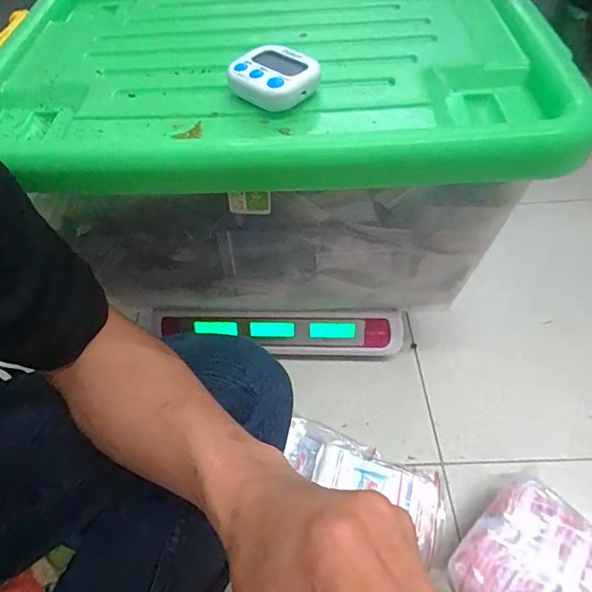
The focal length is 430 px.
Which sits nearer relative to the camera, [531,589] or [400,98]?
[400,98]

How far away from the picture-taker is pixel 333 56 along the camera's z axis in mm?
369

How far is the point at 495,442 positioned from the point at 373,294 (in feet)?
0.794

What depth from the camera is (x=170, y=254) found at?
0.425 m

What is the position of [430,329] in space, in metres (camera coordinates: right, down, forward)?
(0.193, 0.044, 0.652)

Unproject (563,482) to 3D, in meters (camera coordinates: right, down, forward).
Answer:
(0.296, 0.203, 0.531)

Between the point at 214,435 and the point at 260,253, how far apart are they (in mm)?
200

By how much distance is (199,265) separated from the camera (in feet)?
1.438

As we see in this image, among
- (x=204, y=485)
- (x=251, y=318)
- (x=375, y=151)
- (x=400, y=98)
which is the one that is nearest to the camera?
(x=204, y=485)

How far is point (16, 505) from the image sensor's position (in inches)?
16.10

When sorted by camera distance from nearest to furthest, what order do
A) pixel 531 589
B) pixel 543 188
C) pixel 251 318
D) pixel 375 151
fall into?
pixel 375 151 → pixel 531 589 → pixel 251 318 → pixel 543 188

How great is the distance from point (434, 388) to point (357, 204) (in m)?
0.339

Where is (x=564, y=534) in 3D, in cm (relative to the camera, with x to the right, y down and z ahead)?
(24.0, 21.1, 43.4)

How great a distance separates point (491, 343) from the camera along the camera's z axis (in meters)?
0.633

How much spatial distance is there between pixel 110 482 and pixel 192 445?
221 mm

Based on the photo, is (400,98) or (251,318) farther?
(251,318)

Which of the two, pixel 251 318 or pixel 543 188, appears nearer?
pixel 251 318

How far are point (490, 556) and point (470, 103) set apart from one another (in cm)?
40.0

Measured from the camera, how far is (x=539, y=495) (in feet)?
1.497

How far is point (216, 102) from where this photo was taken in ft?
1.099

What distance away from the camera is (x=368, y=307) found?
52.5 cm

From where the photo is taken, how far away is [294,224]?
1.266ft

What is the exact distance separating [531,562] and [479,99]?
403mm
